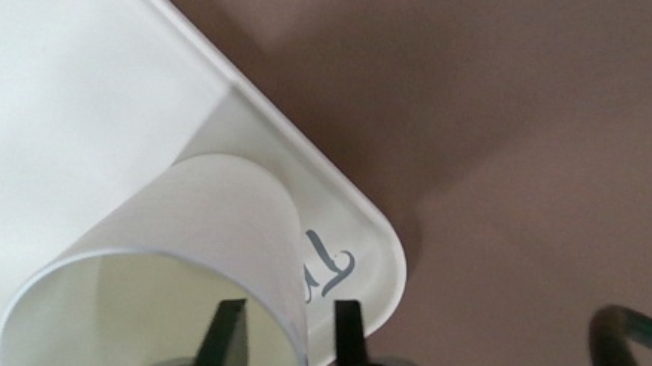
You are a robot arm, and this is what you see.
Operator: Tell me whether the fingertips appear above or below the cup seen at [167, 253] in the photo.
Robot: below
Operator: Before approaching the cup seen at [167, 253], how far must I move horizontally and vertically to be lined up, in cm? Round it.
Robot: left: 2 centimeters / up: 4 centimeters
